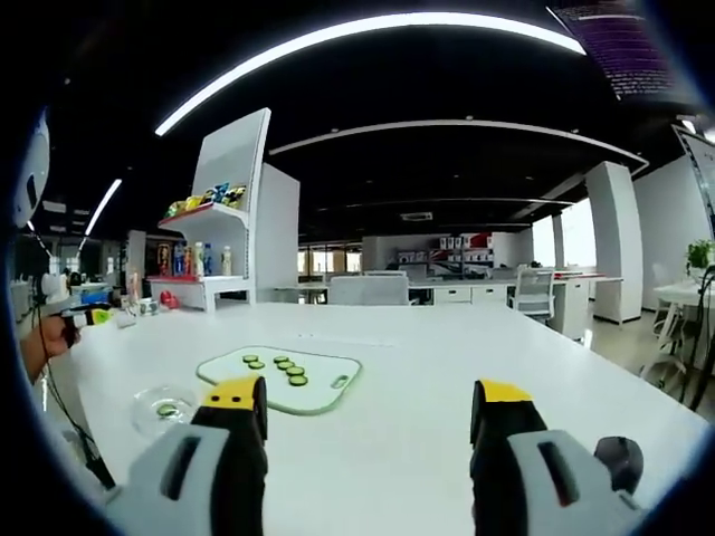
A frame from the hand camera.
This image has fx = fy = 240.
In this photo, of the cutting board at pixel <324, 385> and the white desk at pixel <447, 369>, the one closer to the camera is the cutting board.
The range from the camera to the point at <397, 444> is 19.3 centimeters.
As the crow flies, the cutting board at pixel <324, 385> to the white desk at pixel <447, 369> is 21.5 centimeters.
Comparing the point at <286, 268> and the point at <274, 352>, the smaller distance from the camera belongs to the point at <274, 352>.
The distance between the camera and the point at <264, 251> comes out to 285.6 centimeters.
Seen from the camera, the point at <289, 254> lies at a depth of 347.3 centimeters.
Measured from the camera, the point at <202, 267> is 98.1 centimeters away.
